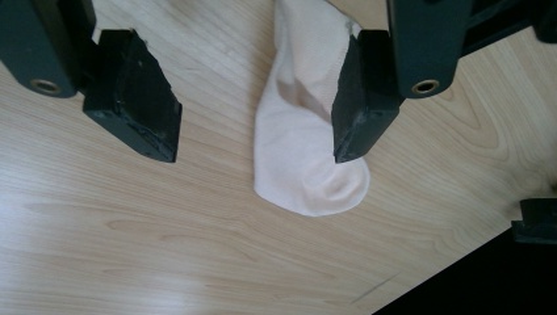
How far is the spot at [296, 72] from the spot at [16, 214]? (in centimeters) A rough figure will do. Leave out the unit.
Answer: 21
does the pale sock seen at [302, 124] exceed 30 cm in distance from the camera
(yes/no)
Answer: no
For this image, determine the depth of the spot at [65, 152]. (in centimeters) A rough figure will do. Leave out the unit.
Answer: 17
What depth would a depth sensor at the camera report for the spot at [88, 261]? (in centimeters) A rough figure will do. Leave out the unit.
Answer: 23
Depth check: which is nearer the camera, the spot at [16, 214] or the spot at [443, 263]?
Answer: spot at [16, 214]
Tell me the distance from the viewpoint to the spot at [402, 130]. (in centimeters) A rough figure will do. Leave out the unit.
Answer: 22
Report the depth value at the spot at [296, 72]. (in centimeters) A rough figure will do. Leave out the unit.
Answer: 17
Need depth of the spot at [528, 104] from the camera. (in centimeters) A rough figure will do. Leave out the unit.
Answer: 23
